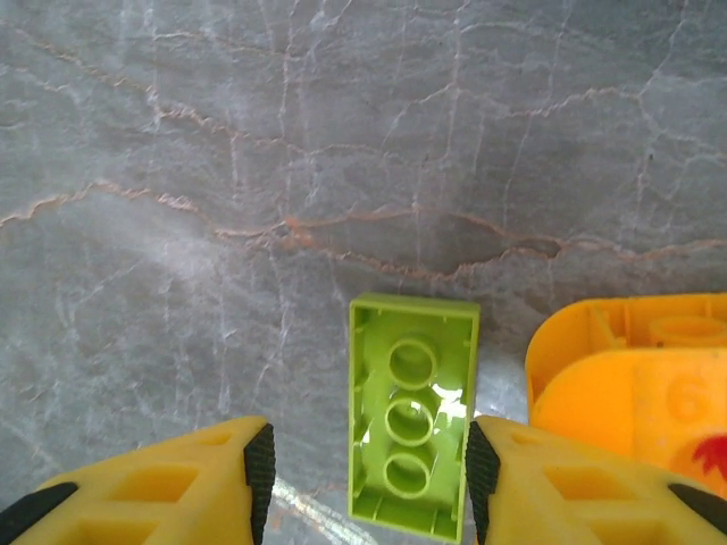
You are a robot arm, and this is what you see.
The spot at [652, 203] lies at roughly 10.0 centimetres from the camera.
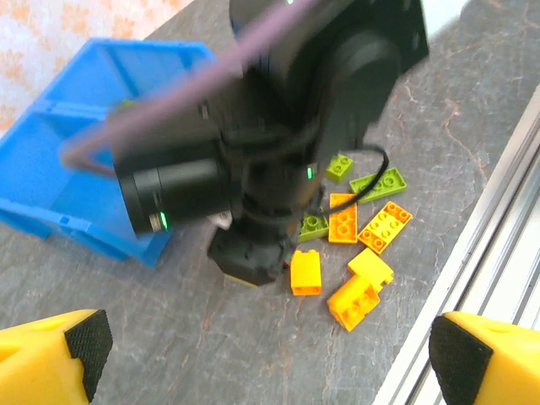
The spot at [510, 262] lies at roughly 36.0 centimetres from the camera.
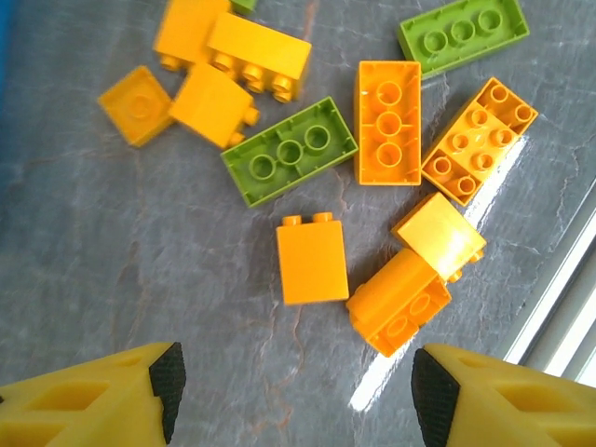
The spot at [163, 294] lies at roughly 20.9 centimetres from the camera.
